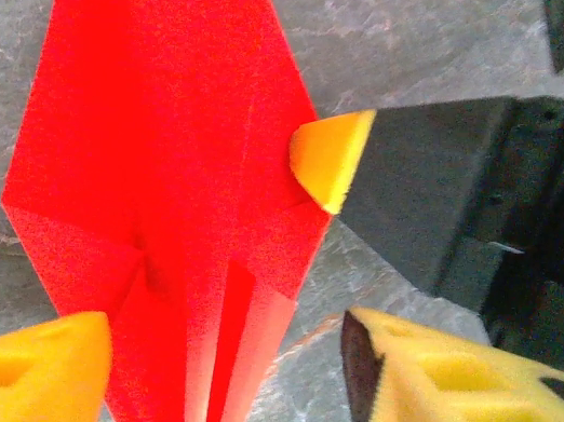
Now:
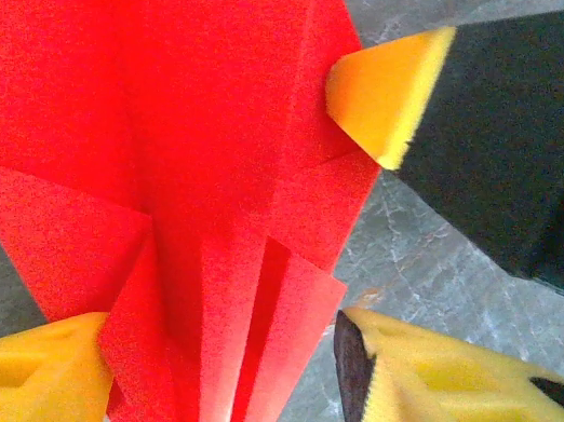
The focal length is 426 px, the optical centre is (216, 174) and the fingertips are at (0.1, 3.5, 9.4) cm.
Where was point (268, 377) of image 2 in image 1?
[239, 382]
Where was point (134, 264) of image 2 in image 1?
[130, 288]
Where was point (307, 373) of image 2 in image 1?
[276, 386]
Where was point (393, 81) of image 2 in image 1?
[334, 147]
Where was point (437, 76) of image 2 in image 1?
[363, 145]
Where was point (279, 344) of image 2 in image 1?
[246, 354]
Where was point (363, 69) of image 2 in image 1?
[314, 136]
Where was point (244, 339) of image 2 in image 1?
[215, 345]
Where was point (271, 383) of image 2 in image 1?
[244, 389]
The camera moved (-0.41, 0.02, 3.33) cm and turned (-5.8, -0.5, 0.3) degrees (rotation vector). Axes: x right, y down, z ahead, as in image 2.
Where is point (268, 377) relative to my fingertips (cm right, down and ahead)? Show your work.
Same point in image 1: (239, 382)
Lens distortion: small
Without the rotation = (239, 382) rotated by (5.8, 0.5, -0.3) degrees = (243, 331)
Disparity in y = 331 - 377 = -46 px
Pixels from centre = 331 - 174 = 157 px
Depth = (focal length * move down - pixels from centre * move ahead) / disparity = (426 * 0.02 - 157 * 3.33) / (-46) = (8.52 - 522.81) / (-46) = -514.29 / (-46) = 11.2 cm
Right of the camera = (x - centre x) * depth / focal length = (268 - 216) * 11.2 / 426 = 1.4 cm
Down from the camera = (y - centre y) * depth / focal length = (377 - 174) * 11.2 / 426 = 5.3 cm
From the fingertips = (right, down, depth) - fingertips = (1.4, 5.3, 11.2) - (0.1, 3.5, 9.4) = (1.3, 1.8, 1.8) cm
Between the fingers? no
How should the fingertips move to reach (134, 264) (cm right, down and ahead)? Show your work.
Same point in image 1: (130, 288)
Lens distortion: small
Without the rotation = (130, 288) rotated by (5.8, 0.5, -0.3) degrees = (136, 243)
Disparity in y = 243 - 264 = -21 px
Pixels from centre = 243 - 174 = 69 px
Depth = (focal length * move down - pixels from centre * move ahead) / disparity = (426 * 0.02 - 69 * 3.33) / (-21) = (8.52 - 229.77) / (-21) = -221.25 / (-21) = 10.5 cm
Right of the camera = (x - centre x) * depth / focal length = (134 - 216) * 10.5 / 426 = -2.0 cm
Down from the camera = (y - centre y) * depth / focal length = (264 - 174) * 10.5 / 426 = 2.2 cm
From the fingertips = (right, down, depth) - fingertips = (-2.0, 2.2, 10.5) - (0.1, 3.5, 9.4) = (-2.1, -1.3, 1.1) cm
Between the fingers? no
